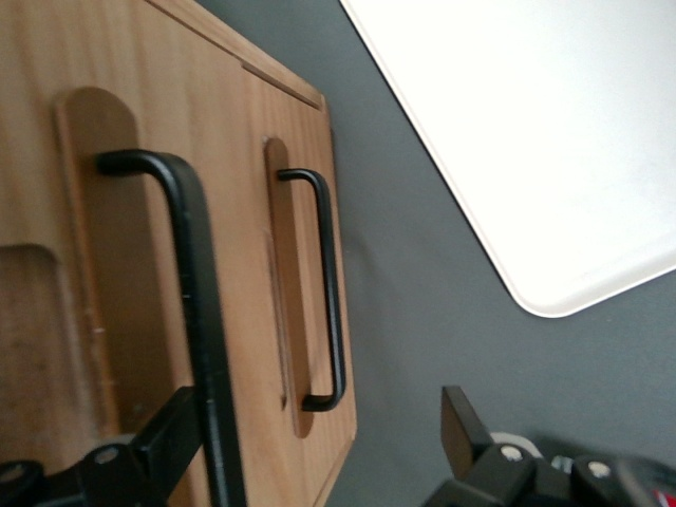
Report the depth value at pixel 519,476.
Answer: 0.086 metres
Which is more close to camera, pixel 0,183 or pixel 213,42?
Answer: pixel 0,183
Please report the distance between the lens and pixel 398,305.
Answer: 0.400 metres
